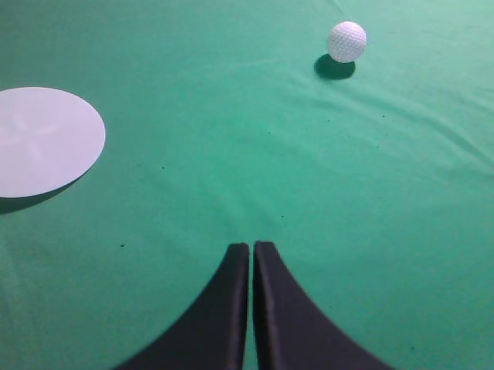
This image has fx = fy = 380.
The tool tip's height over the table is 13.7 centimetres.
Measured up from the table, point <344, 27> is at 3.8 centimetres.
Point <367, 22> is 0.0 centimetres above the table.
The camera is 25.2 centimetres above the table.
